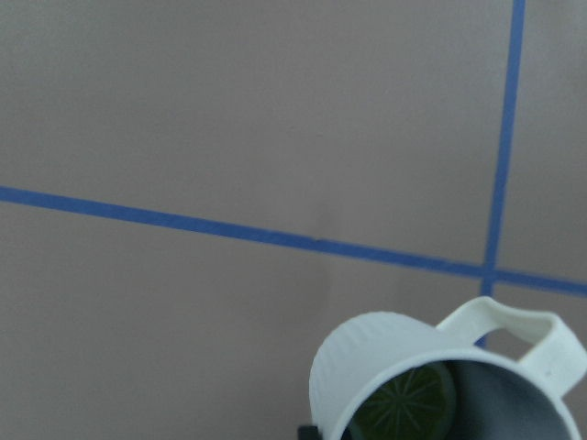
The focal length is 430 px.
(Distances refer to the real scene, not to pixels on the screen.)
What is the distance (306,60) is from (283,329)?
19.9 centimetres

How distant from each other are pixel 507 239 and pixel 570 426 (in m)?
0.177

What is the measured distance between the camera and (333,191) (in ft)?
1.029

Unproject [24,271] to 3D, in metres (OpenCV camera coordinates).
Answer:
(-0.183, 0.034, 0.289)

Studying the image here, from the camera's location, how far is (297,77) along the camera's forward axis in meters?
0.319

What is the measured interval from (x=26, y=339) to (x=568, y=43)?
1.514ft

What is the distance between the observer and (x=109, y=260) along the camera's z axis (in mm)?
295

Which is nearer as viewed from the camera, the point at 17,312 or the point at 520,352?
the point at 17,312

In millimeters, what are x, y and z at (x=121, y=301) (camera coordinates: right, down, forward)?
(-119, 54, 293)

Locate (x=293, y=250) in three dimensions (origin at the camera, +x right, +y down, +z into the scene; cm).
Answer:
(-0.1, 2.0, 30.7)

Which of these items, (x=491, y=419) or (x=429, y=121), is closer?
(x=491, y=419)

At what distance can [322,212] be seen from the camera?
12.27 inches

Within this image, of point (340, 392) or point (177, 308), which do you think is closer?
point (340, 392)

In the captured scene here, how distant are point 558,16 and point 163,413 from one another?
0.426 metres

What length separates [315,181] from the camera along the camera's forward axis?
1.027 feet

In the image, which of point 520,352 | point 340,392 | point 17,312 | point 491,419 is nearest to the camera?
point 340,392

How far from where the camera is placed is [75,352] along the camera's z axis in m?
0.288

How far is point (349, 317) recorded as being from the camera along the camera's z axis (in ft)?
1.008

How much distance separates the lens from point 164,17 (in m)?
0.313

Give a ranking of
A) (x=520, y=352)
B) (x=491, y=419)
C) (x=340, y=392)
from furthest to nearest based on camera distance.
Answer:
(x=520, y=352)
(x=491, y=419)
(x=340, y=392)

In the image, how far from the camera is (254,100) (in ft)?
1.031

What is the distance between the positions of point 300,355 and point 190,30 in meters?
0.249

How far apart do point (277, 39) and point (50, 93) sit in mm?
167
